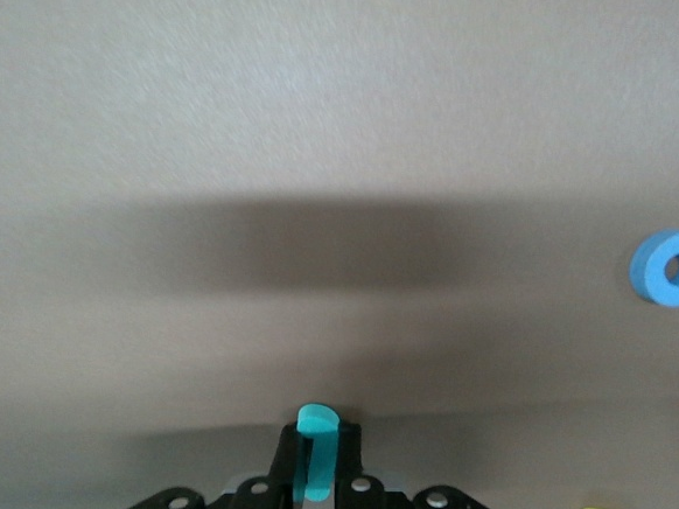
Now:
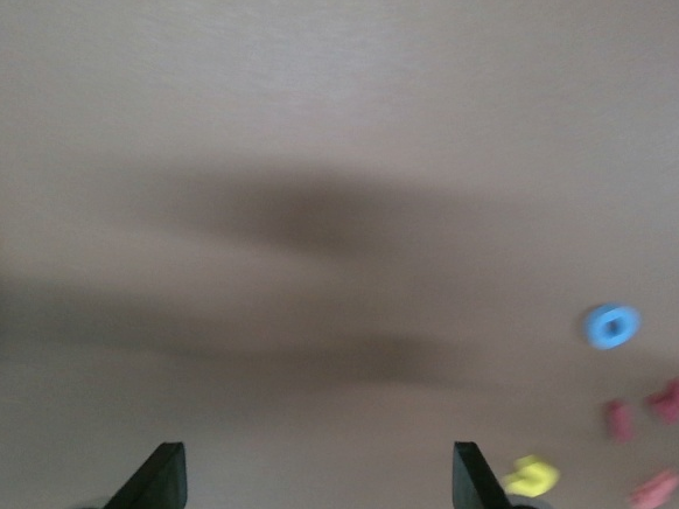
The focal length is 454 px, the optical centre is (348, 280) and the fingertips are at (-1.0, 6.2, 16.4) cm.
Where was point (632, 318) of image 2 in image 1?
out of view
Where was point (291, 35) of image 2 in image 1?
out of view
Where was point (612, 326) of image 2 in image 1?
[678, 266]
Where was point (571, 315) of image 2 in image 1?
[609, 263]
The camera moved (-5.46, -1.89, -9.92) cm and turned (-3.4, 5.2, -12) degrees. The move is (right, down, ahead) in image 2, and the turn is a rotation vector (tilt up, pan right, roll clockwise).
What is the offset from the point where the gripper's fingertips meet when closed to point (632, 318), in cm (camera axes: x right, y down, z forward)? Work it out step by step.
Match in image 1: out of view, so can't triangulate
Depth by eye ~ 25.3 cm
Right of the camera ~ 16.0 cm
Down from the camera ~ 2.1 cm
Offset = (right, down, depth) - fingertips = (16.0, 2.1, 25.3) - (-1.0, 6.2, 16.4) = (17.0, -4.1, 8.9) cm
Between the fingers? no
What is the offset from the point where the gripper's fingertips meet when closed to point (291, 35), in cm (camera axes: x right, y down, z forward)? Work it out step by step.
Match in image 1: out of view, so can't triangulate
Depth by eye ~ 19.4 cm
Right of the camera = (x - centre x) * depth / focal length = (291 - 348) * 19.4 / 454 = -2.4 cm
Down from the camera = (y - centre y) * depth / focal length = (35 - 280) * 19.4 / 454 = -10.5 cm
Offset = (right, down, depth) - fingertips = (-2.4, -10.5, 19.4) - (-1.0, 6.2, 16.4) = (-1.4, -16.7, 3.0) cm
Between the fingers? no
